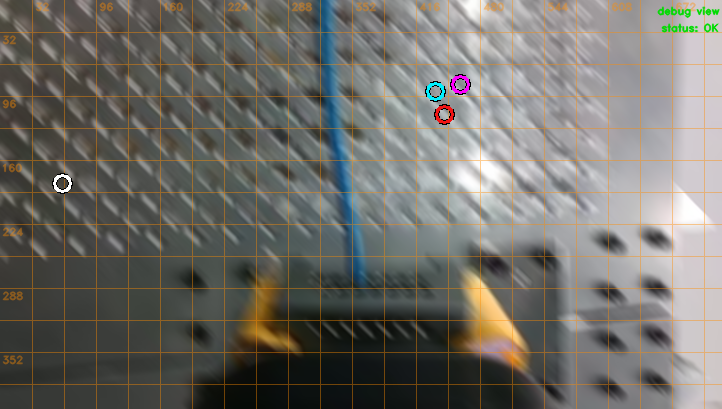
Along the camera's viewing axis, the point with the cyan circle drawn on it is 303mm out.
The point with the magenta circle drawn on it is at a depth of 306mm.
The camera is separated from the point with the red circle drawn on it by 305mm.
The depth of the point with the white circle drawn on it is 288mm.
